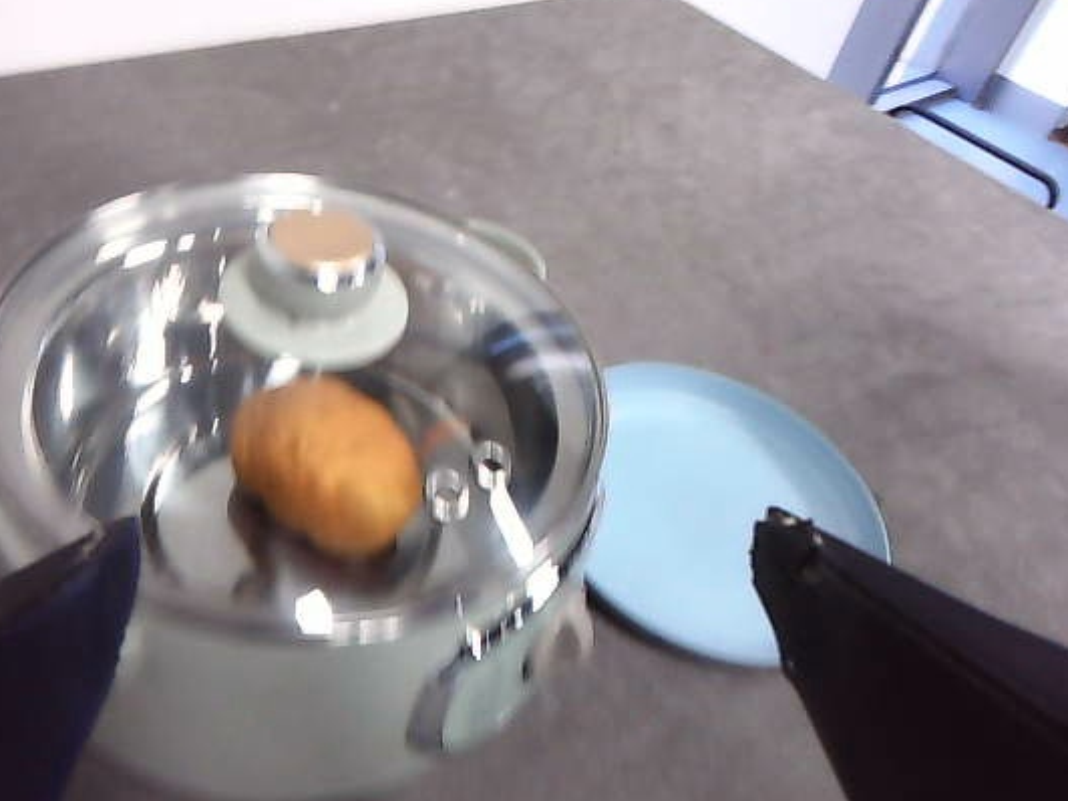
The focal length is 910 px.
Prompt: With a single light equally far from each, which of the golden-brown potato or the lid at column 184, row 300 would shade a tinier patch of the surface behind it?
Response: The golden-brown potato

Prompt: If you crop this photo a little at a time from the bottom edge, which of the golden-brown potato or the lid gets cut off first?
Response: The golden-brown potato

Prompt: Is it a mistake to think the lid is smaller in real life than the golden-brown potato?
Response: Yes

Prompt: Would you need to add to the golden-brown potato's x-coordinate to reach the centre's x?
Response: Yes

